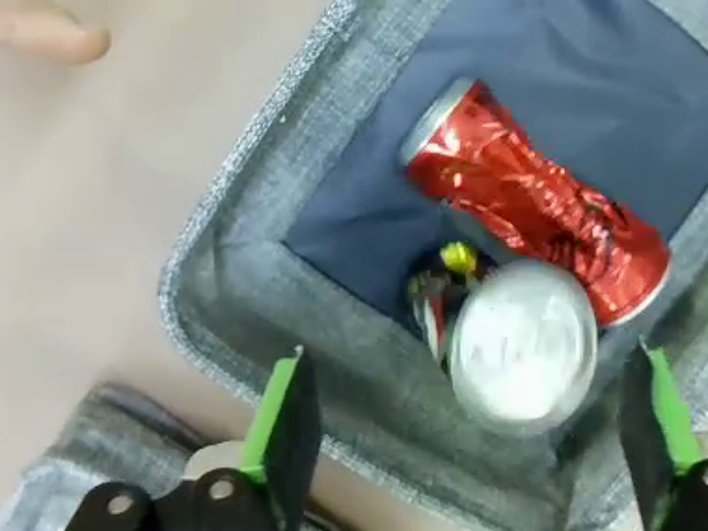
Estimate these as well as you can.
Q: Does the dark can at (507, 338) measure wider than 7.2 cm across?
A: no
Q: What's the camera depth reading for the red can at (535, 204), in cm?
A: Around 30.0 cm.
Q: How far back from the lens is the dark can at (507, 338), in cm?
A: Estimated at 21.6 cm.
